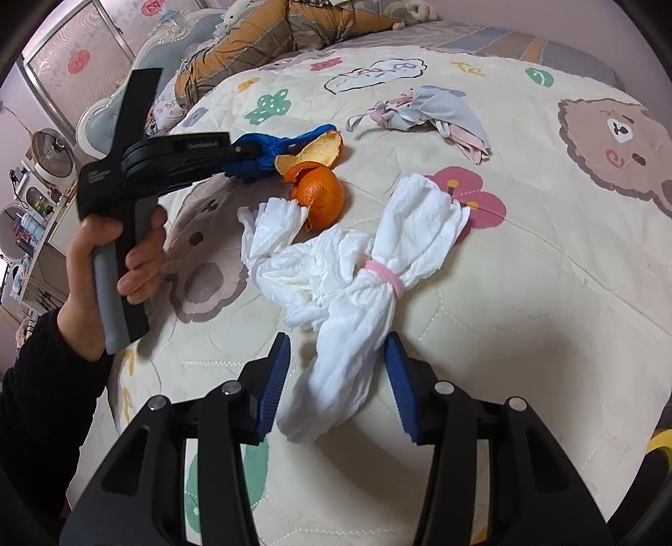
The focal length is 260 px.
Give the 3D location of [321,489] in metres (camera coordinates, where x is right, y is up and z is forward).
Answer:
(-0.008, -0.110, 0.096)

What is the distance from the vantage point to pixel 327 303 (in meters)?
0.121

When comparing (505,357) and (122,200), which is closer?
(505,357)

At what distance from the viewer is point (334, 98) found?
30.9cm

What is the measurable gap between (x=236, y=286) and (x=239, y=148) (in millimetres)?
126

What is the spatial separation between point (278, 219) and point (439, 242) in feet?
0.329

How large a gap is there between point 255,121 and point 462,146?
328 millimetres

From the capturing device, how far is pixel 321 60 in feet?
1.538

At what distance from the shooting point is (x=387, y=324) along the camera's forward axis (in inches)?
4.66

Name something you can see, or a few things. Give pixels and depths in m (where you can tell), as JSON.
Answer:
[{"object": "orange", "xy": [321, 197], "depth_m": 0.182}, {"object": "pink band", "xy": [384, 274]}, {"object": "grey-pink cloth", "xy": [433, 114], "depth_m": 0.182}]

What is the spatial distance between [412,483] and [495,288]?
0.110 metres

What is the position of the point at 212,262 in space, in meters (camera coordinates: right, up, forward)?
(-0.105, 0.009, 0.200)

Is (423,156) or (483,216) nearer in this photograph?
(483,216)

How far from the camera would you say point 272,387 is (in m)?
0.086

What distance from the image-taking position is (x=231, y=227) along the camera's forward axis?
218mm

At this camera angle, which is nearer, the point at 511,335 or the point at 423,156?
the point at 511,335

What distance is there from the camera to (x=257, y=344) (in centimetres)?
14.9

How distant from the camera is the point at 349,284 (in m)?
0.123
